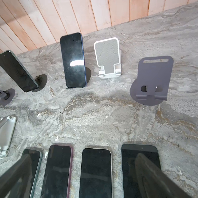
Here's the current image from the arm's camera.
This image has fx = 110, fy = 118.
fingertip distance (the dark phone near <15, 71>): 38.3 centimetres.
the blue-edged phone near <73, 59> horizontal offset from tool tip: Left 2.3 centimetres.
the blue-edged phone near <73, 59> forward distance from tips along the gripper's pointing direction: 28.3 centimetres.
